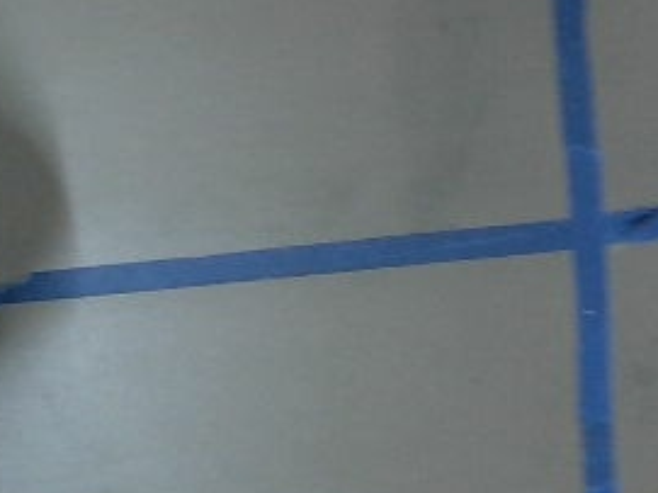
Q1. Depth to the point at [210, 443], please. I need it in inches. No need to be exact. Tell me briefly.
A1. The point at [210, 443] sits 15 in from the camera.

Q2. Range to the point at [93, 32]? I need it in inches. No need to be exact. Answer in a sentence.
A2. From where the picture was taken, the point at [93, 32] is about 13 in away.

Q3. What's the spatial distance between the point at [389, 290] and the point at [52, 350]? I need it in inches. No need to be exact. Answer in a sentence.
A3. The distance of the point at [389, 290] from the point at [52, 350] is about 4 in.

Q4. How far into the scene is the point at [202, 57], counting from the camera? I need it in inches. No need to be exact. Answer in a sentence.
A4. The distance from the camera to the point at [202, 57] is 13 in.

Q5. Tell me the distance from the viewpoint to the point at [389, 290]. I need it in inches. No need to be exact. Answer in a sentence.
A5. The photo places the point at [389, 290] at a depth of 14 in.

Q6. The point at [142, 244] is how far from the camera? I need it in inches. No need to be exact. Answer in a sentence.
A6. Looking through the camera, the point at [142, 244] is about 14 in away.

Q7. Could you estimate how far the point at [52, 350] is from the camera? I need it in inches. No need to be exact. Answer in a sentence.
A7. Measured from the camera, the point at [52, 350] is 14 in away.

